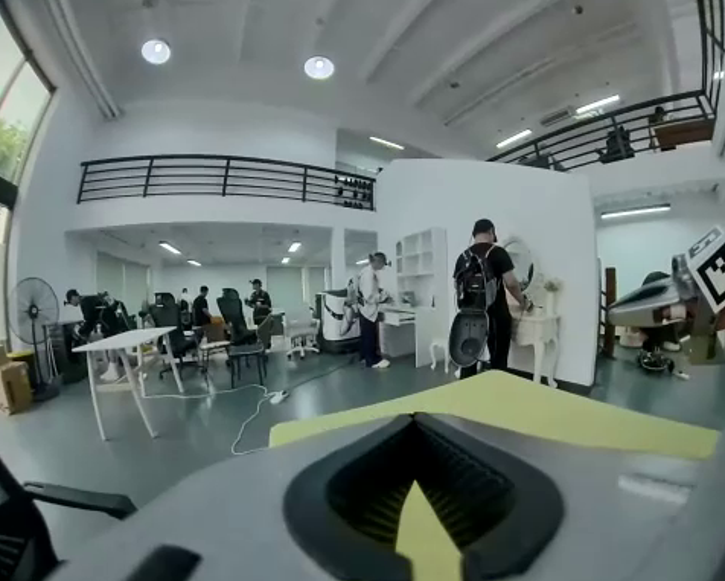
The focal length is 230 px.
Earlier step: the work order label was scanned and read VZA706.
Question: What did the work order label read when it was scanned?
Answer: The work order label read VZA706.

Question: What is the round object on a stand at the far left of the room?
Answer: It is a standing fan.

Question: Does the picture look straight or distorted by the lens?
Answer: Distorted, with a wide fisheye look.

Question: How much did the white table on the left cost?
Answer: I can't tell the table's price from a photo.

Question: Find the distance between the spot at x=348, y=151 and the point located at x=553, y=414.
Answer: Roughly 7.07 m.

